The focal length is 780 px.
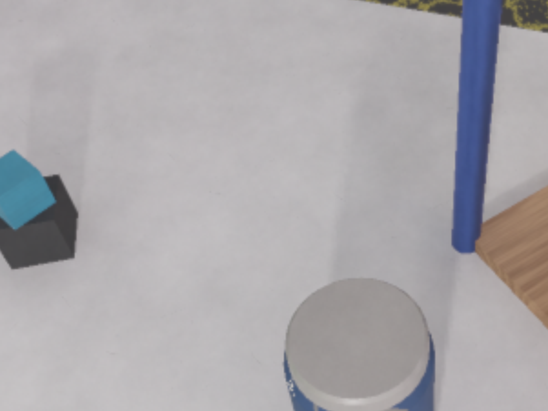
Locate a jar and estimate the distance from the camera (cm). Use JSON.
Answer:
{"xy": [363, 391], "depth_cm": 36.9}

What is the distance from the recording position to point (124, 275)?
612 mm

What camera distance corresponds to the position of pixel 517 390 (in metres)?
0.502

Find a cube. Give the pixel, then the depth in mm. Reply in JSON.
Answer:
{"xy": [13, 188], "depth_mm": 573}

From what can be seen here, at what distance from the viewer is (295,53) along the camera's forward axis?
76.0 centimetres

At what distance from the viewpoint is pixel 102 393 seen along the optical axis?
1.803ft

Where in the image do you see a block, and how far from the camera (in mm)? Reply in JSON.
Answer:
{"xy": [40, 231], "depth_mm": 603}
